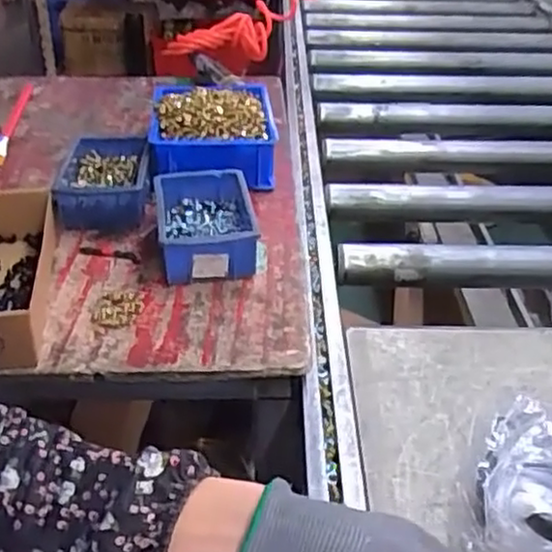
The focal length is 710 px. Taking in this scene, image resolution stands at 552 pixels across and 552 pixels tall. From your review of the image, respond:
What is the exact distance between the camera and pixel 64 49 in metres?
2.59

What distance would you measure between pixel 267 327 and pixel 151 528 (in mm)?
294

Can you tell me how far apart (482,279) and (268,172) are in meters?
0.28

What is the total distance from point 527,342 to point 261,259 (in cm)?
26.1

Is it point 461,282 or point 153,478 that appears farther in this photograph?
point 461,282

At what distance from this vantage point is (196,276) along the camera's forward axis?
26.40 inches

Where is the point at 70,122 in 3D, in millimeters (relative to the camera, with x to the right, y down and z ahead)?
(-298, -223, 1007)

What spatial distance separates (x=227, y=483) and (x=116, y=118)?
784mm

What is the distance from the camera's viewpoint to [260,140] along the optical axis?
805 mm

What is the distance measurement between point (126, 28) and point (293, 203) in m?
1.87

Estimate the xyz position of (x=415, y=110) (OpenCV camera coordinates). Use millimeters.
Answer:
(236, -281, 1192)

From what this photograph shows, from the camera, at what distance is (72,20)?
235.9 centimetres

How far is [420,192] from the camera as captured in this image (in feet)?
3.06

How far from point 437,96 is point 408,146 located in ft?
0.74

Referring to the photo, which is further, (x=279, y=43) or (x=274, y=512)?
(x=279, y=43)

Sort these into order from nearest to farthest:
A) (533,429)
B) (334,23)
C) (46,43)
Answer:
(533,429), (334,23), (46,43)

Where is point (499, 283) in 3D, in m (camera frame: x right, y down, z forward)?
(0.254, 0.009, 0.810)

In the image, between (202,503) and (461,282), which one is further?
(461,282)

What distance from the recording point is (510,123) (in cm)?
117.7

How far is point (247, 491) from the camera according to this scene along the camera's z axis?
1.146 feet

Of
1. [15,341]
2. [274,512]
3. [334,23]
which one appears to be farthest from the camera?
[334,23]

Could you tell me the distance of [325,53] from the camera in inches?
58.08

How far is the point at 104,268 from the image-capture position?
0.70m
